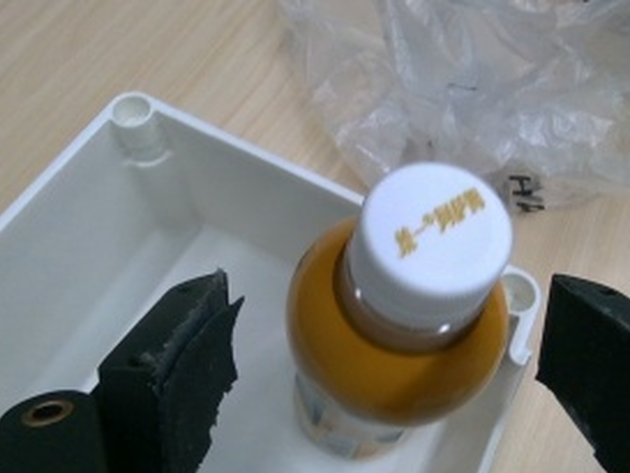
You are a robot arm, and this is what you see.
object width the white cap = 28 mm
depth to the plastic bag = 228 mm
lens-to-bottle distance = 97 mm
